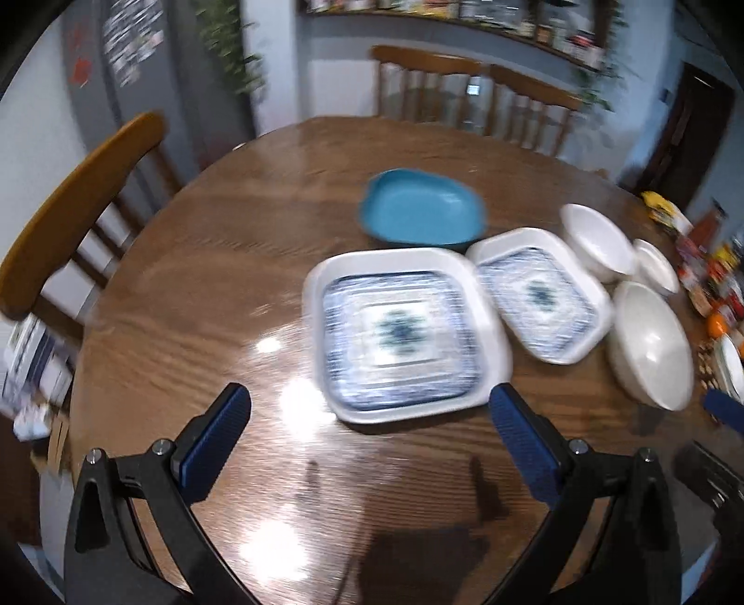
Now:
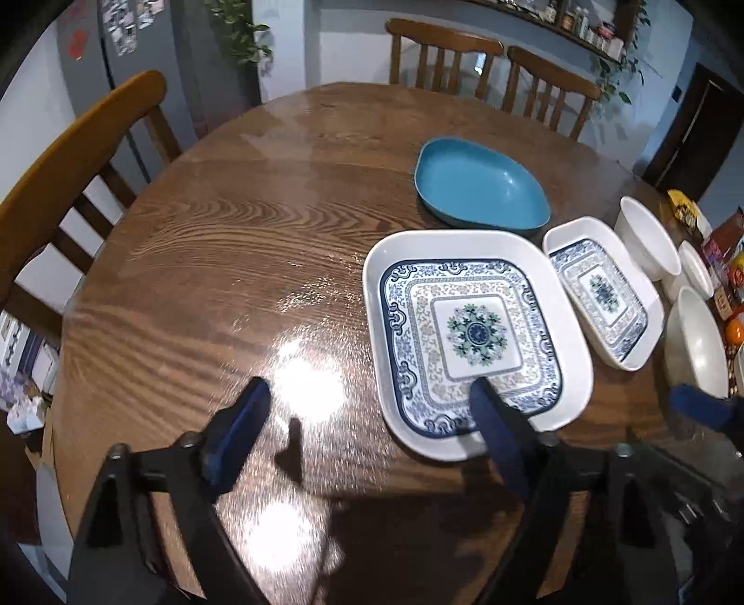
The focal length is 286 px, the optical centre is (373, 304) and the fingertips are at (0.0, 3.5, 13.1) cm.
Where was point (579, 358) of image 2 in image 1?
[492, 352]
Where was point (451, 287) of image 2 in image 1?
[382, 296]
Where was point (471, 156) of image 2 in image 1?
[419, 183]
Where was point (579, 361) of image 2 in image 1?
[495, 354]
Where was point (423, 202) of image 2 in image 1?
[369, 228]
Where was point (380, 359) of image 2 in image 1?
[315, 351]
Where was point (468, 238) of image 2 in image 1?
[399, 255]
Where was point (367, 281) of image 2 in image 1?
[310, 294]
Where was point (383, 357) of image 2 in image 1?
[317, 349]
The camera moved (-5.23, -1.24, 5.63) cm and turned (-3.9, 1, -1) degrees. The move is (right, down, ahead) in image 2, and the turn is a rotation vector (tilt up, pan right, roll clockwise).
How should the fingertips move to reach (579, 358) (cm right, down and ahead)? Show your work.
Match in image 1: (492, 352)
Lens distortion: too large to triangulate
Depth ≈ 16.4 cm
Right of the camera ≈ 14.8 cm
Down from the camera ≈ 3.9 cm
From the fingertips = (right, down, depth) - fingertips = (14.8, 3.9, 16.4) - (0.0, 3.5, 13.1) = (14.8, 0.4, 3.3) cm
Between the fingers? no
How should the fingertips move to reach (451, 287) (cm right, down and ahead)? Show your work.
Match in image 1: (382, 296)
Lens distortion: small
With the camera's turn undone = (382, 296) rotated by (3.9, -1, 1) degrees = (377, 277)
Parallax in x = 377 - 451 = -74 px
Pixels from centre = 377 - 373 = 4 px
Depth = (focal length · move right - pixels from centre · move ahead) / parallax = (286 · (-5.23) - 4 · 5.63) / (-74) = (-1495.78 - 22.52) / (-74) = -1518.3 / (-74) = 20.5 cm
Right of the camera ≈ 5.8 cm
Down from the camera ≈ -1.2 cm
From the fingertips = (right, down, depth) - fingertips = (5.8, -1.2, 20.5) - (0.0, 3.5, 13.1) = (5.8, -4.7, 7.4) cm
Between the fingers? no
